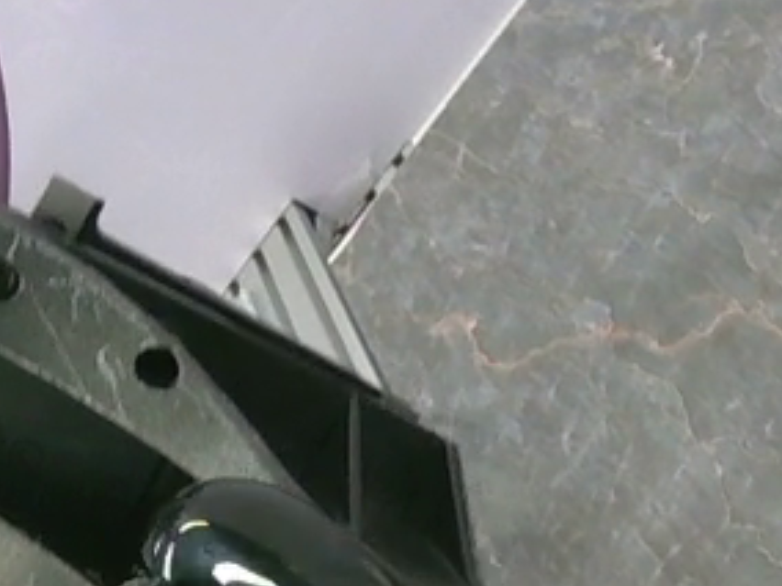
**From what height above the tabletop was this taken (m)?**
0.352 metres

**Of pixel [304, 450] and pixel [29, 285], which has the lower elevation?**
Pixel [304, 450]

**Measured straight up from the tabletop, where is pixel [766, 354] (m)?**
0.000 metres

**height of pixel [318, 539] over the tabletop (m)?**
0.268 metres

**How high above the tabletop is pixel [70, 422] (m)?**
0.272 metres

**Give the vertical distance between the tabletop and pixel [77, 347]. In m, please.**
0.282 metres

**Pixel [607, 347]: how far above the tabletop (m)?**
0.000 metres

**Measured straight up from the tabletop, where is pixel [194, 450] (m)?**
0.265 metres

